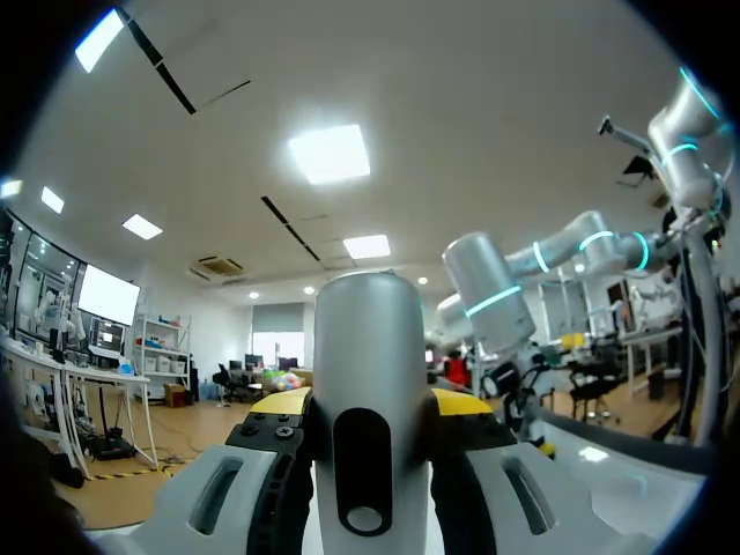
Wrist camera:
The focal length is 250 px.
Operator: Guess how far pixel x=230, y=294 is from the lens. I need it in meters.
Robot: I'd estimate 5.02 meters.
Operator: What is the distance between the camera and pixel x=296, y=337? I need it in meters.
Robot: It's about 5.70 meters away.
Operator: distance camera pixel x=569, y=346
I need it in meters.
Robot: About 3.37 meters from the camera.
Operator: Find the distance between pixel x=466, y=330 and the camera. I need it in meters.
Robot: I'd estimate 0.51 meters.
